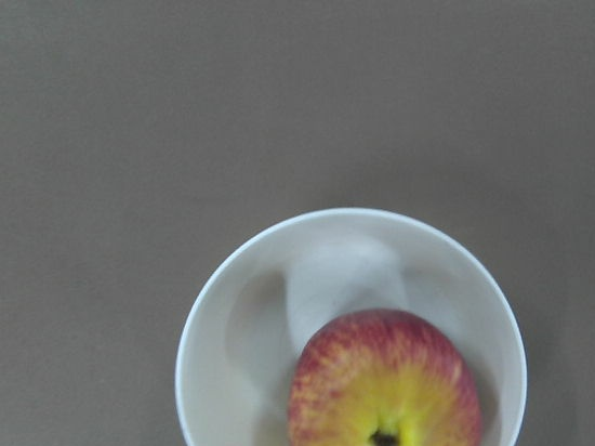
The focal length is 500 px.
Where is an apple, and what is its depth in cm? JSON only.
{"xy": [385, 411], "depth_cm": 15.8}
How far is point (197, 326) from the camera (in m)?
0.171
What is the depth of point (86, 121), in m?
0.216
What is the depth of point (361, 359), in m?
0.160
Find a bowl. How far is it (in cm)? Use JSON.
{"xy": [320, 265], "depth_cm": 21.6}
